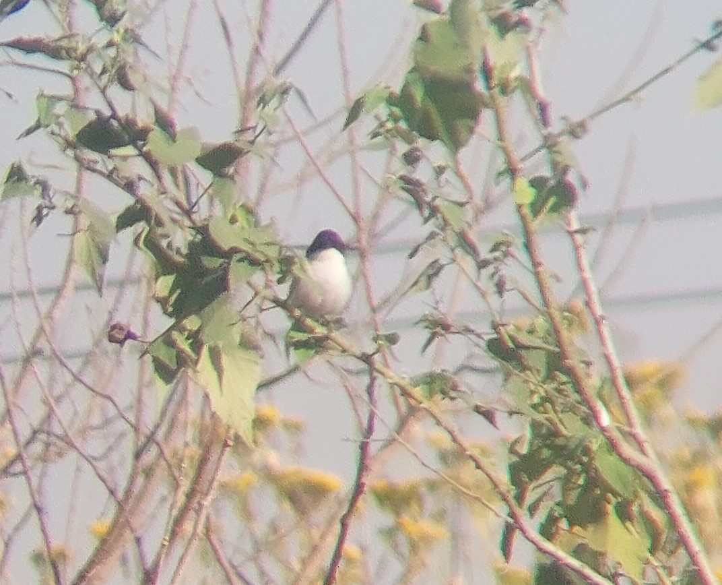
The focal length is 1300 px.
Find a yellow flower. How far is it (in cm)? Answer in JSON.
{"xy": [306, 486], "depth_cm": 128.6}
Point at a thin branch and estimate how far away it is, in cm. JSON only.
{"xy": [358, 479], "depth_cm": 106.7}
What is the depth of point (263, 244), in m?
0.765
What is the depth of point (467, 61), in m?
0.685
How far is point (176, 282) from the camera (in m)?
0.765
